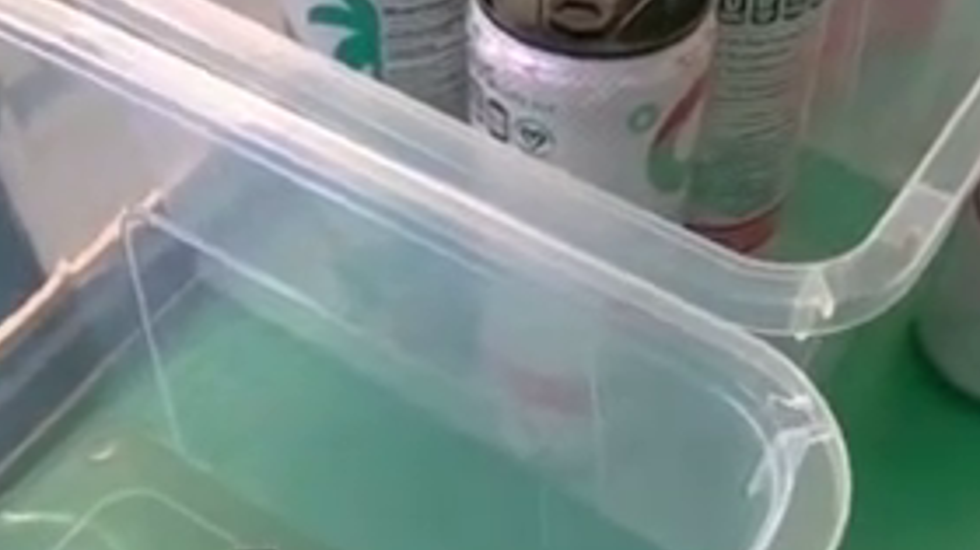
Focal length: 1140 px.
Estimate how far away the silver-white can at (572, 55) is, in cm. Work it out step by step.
Physical size ≈ 5.5 cm
Endpoints: (469, 36), (706, 80)
Size in pixels = sqrt((706 - 469)^2 + (80 - 36)^2) = 241 px
Depth = focal length * physical size / size in pixels = 1140 * 5.5 / 241 = 26.0 cm
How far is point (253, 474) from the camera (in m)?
0.356
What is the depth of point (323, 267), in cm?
25.6
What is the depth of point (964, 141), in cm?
24.8
